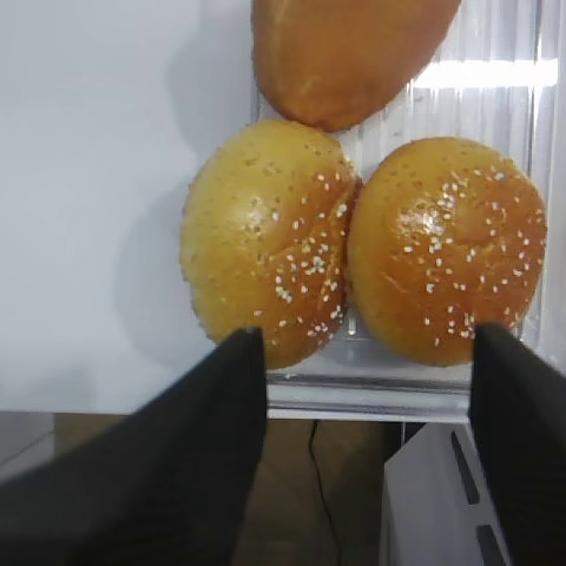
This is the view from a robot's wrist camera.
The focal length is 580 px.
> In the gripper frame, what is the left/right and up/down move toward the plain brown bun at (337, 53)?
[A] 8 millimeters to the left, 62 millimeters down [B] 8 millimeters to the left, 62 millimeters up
B
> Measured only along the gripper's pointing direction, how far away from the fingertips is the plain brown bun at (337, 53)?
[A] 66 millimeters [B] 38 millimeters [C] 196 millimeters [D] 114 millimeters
D
